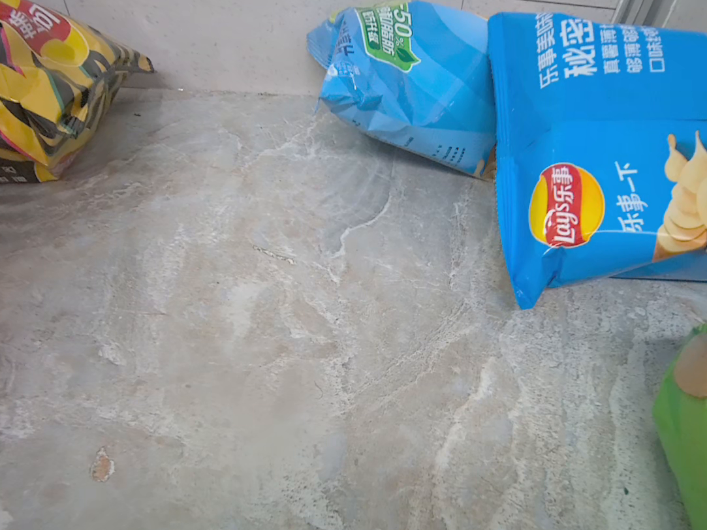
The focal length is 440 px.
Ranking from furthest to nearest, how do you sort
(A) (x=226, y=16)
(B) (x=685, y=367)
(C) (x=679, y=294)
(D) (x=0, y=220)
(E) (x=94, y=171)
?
(A) (x=226, y=16) → (E) (x=94, y=171) → (D) (x=0, y=220) → (C) (x=679, y=294) → (B) (x=685, y=367)

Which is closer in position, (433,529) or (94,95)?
(433,529)

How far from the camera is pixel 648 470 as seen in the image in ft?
0.56

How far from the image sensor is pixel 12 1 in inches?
11.33

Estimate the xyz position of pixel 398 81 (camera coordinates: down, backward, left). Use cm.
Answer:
(-10.0, -27.4, -2.9)

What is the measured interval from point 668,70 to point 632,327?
5.06 inches

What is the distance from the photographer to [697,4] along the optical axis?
33.5 cm

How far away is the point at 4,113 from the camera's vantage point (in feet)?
0.82

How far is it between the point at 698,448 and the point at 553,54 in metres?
0.19

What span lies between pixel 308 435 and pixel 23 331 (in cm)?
14.2

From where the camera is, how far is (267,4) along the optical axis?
38.0 centimetres

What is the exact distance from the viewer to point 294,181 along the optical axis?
31.1 cm

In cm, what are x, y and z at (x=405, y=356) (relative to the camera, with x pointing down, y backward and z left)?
(4.3, -21.1, -2.7)

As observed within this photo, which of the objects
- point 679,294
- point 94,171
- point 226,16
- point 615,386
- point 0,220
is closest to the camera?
point 615,386

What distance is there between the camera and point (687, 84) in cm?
22.3

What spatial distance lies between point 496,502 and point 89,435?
6.48 inches

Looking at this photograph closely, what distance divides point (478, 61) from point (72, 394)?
10.80 inches

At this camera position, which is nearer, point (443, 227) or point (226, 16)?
point (443, 227)

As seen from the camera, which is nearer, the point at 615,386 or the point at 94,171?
the point at 615,386

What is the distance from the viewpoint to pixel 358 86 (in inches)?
10.41

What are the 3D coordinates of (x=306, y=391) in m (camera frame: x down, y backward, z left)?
(0.054, -0.197, 0.020)

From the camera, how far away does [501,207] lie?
233 mm

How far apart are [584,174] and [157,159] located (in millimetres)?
269
